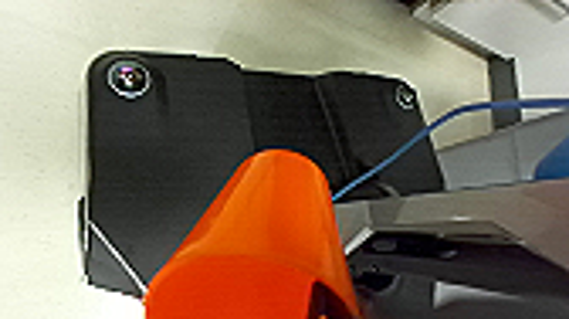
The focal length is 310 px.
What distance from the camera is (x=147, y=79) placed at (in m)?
0.44

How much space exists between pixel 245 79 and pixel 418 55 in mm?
939

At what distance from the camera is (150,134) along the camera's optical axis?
0.43 meters

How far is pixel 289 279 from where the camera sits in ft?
0.39

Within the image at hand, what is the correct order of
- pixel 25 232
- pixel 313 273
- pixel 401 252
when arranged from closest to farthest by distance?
1. pixel 313 273
2. pixel 401 252
3. pixel 25 232

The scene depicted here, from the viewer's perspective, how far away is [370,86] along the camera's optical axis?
25.68 inches

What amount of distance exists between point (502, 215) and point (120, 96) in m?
0.45

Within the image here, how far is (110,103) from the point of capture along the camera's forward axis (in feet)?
1.37

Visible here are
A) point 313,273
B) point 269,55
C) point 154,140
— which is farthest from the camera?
point 269,55

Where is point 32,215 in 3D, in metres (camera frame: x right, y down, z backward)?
(-0.495, 0.110, -0.602)

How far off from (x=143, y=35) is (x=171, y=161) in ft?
1.62

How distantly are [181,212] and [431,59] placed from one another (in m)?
1.24

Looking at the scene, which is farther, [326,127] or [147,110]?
[326,127]

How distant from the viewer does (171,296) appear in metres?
0.11

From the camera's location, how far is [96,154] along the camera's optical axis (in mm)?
396

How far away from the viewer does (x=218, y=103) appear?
0.48m

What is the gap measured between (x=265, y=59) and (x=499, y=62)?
114.3 cm

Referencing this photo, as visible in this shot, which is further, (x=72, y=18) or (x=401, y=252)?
(x=72, y=18)

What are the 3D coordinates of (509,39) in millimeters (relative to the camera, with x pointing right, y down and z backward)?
(917, -491, -1250)

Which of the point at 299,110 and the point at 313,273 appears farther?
the point at 299,110

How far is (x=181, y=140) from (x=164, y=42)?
0.46m

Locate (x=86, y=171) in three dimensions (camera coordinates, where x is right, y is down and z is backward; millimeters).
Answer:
(-251, 15, -389)

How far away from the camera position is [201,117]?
466 millimetres
